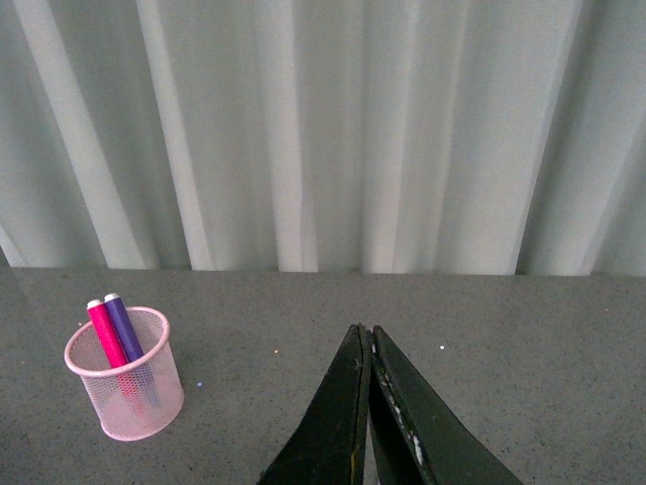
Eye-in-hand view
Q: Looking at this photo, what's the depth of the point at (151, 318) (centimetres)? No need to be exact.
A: 41cm.
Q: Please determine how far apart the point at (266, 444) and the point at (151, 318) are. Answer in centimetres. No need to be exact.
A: 17cm.
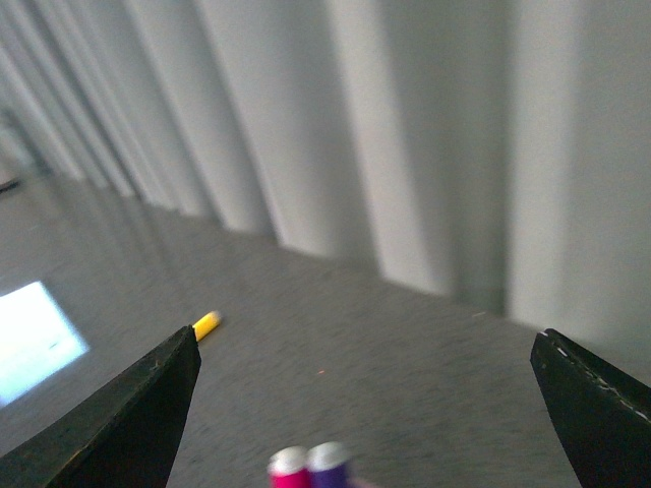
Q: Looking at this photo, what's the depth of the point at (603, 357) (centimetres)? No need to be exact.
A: 37cm.
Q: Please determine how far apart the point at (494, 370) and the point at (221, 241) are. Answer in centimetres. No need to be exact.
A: 48cm.
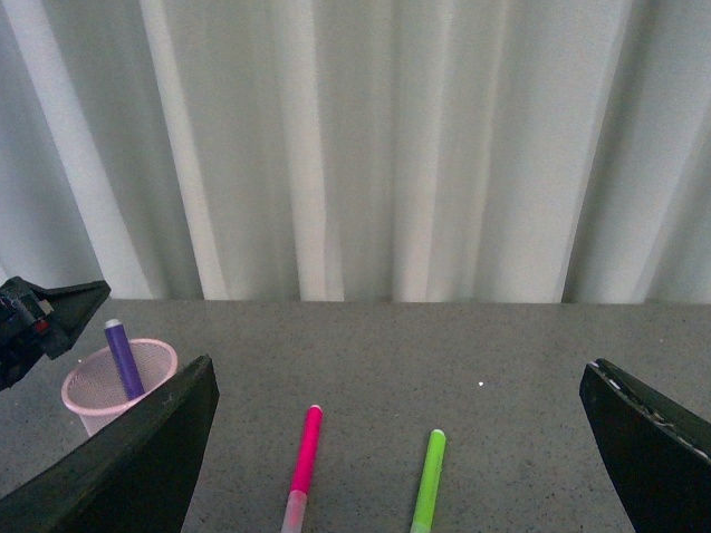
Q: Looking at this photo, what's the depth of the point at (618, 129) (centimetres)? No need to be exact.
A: 55cm.
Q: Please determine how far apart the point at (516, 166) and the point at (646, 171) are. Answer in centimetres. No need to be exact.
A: 16cm.
